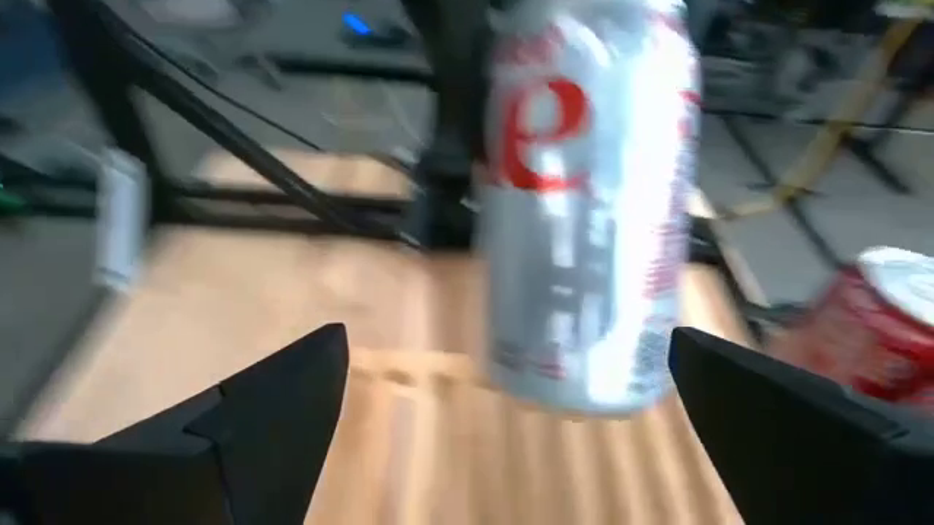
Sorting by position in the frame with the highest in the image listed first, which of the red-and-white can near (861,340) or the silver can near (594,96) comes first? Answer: the silver can
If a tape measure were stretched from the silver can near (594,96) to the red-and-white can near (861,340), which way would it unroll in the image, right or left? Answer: right
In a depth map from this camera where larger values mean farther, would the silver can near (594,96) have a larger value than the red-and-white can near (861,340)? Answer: no
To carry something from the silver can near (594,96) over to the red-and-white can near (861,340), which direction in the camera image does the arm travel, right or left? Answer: right
